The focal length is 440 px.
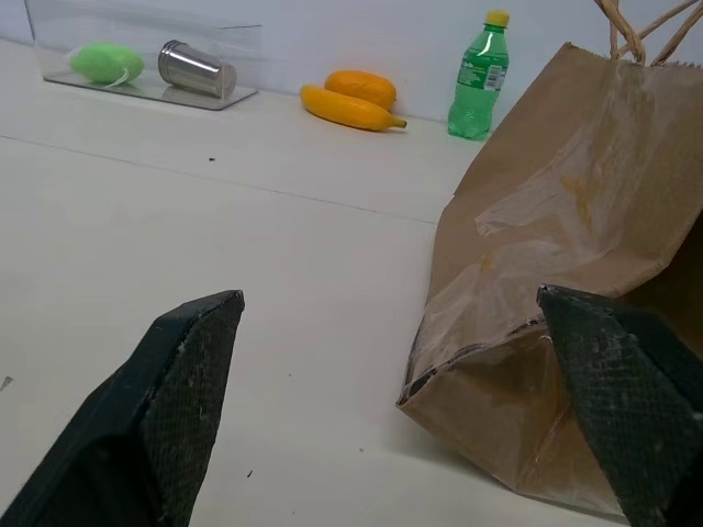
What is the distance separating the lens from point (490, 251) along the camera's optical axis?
18.5 centimetres

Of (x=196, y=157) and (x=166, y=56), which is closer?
(x=196, y=157)

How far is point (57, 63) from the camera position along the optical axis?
22.17 inches

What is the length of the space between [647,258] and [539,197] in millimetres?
86

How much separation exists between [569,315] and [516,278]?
0.164 feet

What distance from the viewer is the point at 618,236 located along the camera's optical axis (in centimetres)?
12.6

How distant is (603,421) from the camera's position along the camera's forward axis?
0.254 ft

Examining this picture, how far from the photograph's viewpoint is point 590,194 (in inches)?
6.17

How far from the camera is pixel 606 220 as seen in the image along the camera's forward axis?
0.448 feet

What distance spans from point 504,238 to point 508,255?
0.098 feet

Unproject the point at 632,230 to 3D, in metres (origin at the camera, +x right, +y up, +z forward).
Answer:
(0.080, 0.010, 0.121)

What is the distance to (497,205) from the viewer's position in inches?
8.57

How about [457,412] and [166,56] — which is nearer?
[457,412]

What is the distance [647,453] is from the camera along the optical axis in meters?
0.067

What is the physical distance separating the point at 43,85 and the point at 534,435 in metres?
0.660

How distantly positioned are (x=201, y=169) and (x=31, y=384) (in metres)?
0.250

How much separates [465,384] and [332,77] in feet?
1.988

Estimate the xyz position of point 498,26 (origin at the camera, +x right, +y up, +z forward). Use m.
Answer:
(0.198, 0.309, 0.561)

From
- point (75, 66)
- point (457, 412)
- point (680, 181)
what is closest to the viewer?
point (680, 181)

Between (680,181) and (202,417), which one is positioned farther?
(680,181)

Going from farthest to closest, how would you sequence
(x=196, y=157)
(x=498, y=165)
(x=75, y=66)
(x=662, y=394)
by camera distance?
1. (x=75, y=66)
2. (x=196, y=157)
3. (x=498, y=165)
4. (x=662, y=394)

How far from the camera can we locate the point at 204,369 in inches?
3.13

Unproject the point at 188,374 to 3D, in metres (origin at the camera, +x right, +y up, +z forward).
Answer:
(-0.026, -0.018, 0.073)
